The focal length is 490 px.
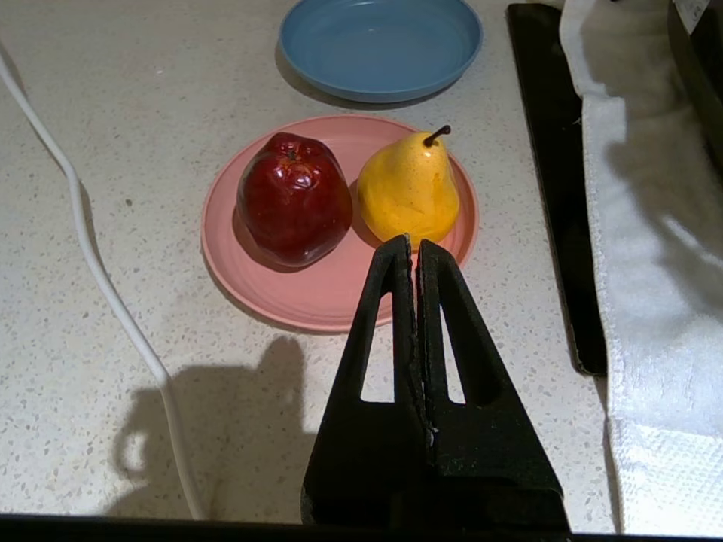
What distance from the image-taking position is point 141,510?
0.285m

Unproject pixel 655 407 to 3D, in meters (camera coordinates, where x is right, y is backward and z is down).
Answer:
(0.183, -0.301, 0.085)

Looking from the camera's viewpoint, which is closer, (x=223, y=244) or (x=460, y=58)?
(x=223, y=244)

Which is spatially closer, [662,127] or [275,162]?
[275,162]

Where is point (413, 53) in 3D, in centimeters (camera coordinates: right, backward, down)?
(5.7, -53.4, -23.7)

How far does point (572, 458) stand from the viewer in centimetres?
29.3

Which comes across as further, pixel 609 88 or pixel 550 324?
pixel 609 88

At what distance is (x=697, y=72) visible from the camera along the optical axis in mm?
367

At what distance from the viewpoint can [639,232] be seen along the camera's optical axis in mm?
378

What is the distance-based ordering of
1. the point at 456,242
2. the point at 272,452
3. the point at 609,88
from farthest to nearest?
the point at 609,88 > the point at 456,242 > the point at 272,452

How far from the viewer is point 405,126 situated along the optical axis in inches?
16.99

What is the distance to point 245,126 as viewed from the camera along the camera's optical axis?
480 mm

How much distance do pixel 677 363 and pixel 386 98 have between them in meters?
0.332

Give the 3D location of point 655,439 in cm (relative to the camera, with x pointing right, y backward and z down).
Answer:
(17.7, -29.2, 10.2)

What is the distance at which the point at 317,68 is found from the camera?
0.521 m

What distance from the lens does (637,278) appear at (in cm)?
35.3

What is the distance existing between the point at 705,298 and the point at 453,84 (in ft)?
1.007

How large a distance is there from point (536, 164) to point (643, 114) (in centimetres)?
11.6

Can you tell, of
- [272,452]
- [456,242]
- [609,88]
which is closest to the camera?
[272,452]

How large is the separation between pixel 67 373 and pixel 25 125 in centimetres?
30.3

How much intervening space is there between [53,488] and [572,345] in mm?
347

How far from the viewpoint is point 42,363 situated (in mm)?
343

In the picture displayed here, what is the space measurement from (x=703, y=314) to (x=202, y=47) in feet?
1.811
